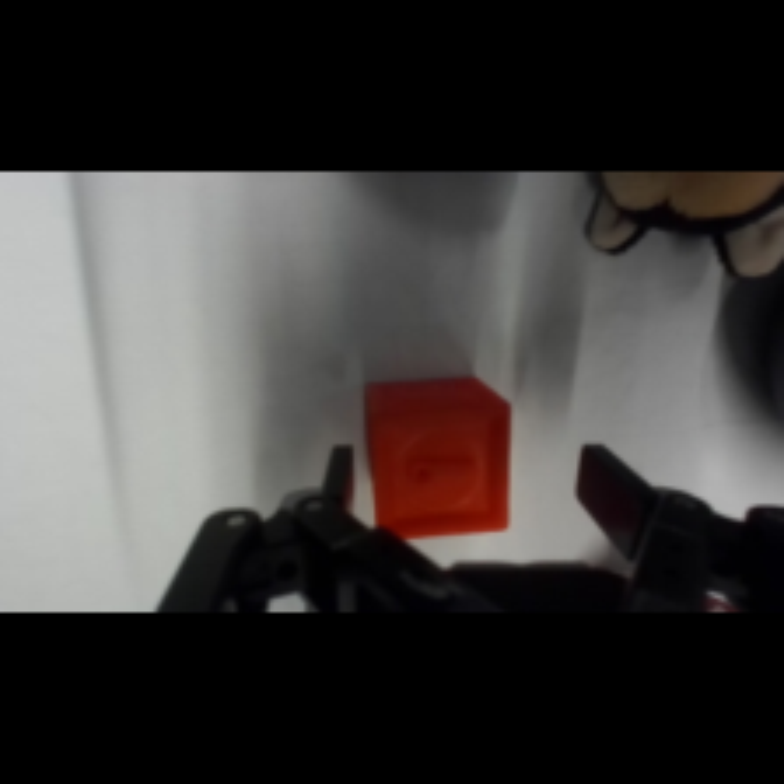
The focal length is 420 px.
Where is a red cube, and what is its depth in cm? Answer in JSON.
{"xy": [439, 456], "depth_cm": 16.4}
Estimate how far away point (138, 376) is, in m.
0.200
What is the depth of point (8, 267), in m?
0.186
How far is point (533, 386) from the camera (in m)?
0.211
